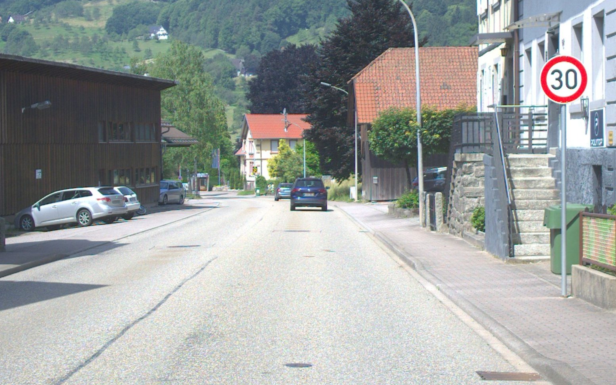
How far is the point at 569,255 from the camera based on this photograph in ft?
67.9

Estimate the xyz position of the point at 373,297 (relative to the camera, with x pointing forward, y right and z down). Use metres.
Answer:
(17.86, 0.87, 1.37)

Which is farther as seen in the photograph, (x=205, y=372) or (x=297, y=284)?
(x=297, y=284)

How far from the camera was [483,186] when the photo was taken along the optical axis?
31405 millimetres

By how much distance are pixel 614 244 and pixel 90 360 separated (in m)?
6.88

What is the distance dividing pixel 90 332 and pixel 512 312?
4.89 meters

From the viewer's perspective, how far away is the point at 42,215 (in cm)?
5300

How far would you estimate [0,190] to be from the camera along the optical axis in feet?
178

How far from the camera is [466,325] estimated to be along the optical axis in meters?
14.5

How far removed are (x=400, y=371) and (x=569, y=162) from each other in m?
14.9

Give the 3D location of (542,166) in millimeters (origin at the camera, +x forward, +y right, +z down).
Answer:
(25410, 4381, -471)

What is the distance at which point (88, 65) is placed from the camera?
61227mm

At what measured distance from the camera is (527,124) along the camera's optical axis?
31.2 meters

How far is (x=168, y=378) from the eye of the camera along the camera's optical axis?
10417 millimetres

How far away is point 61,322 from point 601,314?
5.83 m

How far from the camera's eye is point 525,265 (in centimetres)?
2274

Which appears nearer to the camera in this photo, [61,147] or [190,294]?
[190,294]

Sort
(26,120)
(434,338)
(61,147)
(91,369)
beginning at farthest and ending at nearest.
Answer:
(61,147), (26,120), (434,338), (91,369)

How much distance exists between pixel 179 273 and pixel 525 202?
655cm

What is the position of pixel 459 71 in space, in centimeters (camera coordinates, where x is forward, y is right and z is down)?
(7968, 888, -707)

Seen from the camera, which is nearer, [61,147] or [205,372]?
[205,372]

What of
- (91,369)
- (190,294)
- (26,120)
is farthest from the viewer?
(26,120)

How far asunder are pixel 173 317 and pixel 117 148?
54204 mm
